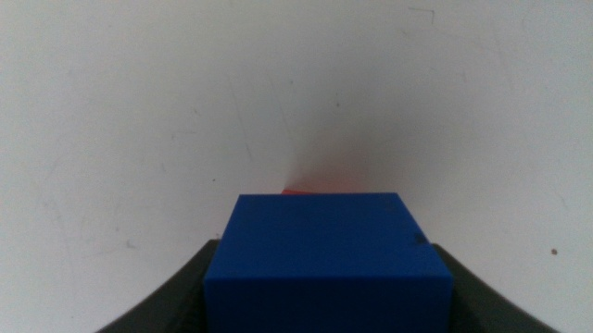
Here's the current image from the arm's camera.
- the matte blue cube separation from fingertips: 0.9 centimetres.
